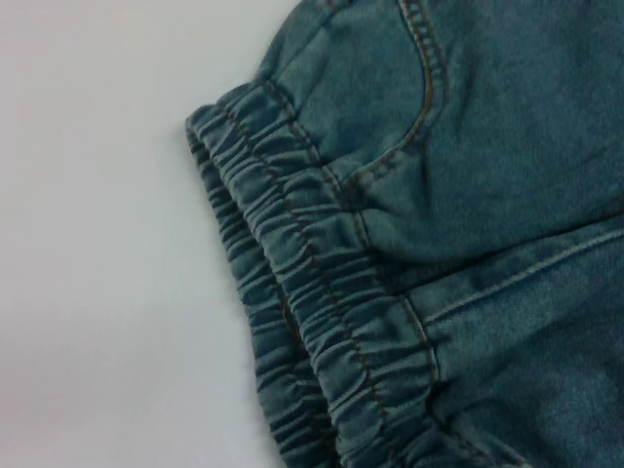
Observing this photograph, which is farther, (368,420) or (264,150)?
(264,150)

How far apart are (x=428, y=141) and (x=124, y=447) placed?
0.603 ft

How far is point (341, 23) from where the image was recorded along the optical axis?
0.934 feet

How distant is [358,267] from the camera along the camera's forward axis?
0.243 metres

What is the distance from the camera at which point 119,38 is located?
30.3cm

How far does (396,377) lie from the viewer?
0.222m

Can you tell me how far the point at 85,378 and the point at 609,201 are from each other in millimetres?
230

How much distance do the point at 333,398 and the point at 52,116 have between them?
193 millimetres

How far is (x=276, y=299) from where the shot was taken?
0.251m

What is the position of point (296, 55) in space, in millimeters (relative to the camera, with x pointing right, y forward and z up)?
(-4, 280, 86)

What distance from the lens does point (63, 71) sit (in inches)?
11.81

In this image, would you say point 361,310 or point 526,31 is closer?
point 361,310

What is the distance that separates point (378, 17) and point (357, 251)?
0.120 m

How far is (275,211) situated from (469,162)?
8.9 centimetres

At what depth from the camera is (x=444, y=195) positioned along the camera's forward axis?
10.05 inches

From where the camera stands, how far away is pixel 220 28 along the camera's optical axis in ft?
0.985

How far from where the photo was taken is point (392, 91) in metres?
0.277

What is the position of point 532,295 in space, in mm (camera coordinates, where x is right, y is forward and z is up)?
(86, 225, -22)

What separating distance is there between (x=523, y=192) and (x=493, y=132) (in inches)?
1.32

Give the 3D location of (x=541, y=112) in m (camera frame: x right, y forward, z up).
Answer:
(0.107, 0.272, 0.057)

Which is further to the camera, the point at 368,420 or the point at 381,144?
the point at 381,144
